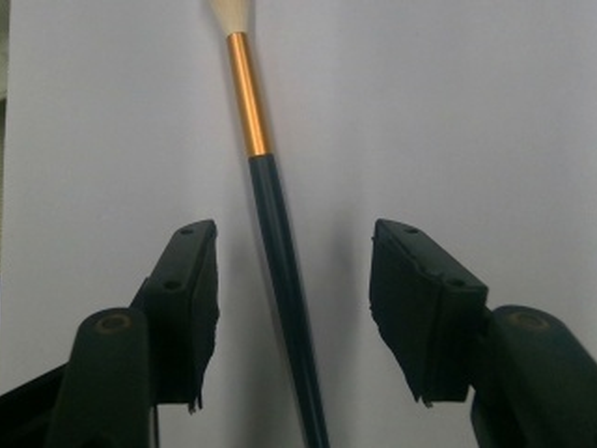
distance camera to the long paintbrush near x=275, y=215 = 119 millimeters.
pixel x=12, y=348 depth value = 122 millimeters.
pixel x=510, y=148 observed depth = 123 millimeters.
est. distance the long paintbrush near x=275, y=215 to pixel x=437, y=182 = 48 millimeters.
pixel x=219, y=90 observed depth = 121 millimeters.
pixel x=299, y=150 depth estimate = 122 millimeters.
